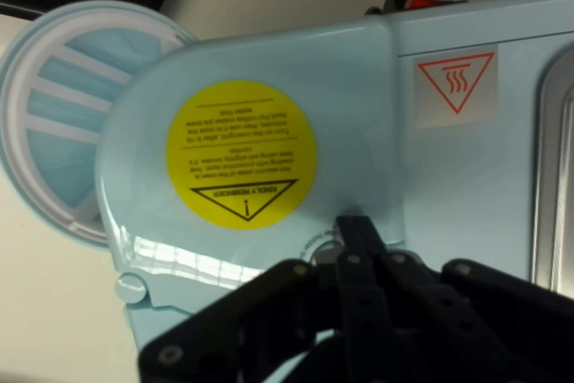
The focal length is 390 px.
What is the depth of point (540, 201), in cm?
18.0
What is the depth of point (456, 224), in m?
0.181
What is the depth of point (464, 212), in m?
0.179
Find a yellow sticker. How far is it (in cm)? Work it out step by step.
Position in the image: (243, 155)
Edges: (166, 155), (317, 155)
Size in the image = 317 - 166 = 151 px
True size ≈ 6.4 cm
Distance from the camera = focal length · true size / size in the image = 390 · 6.4 / 151 = 16.5 cm
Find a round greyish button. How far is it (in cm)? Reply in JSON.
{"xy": [325, 252], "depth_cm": 17.4}
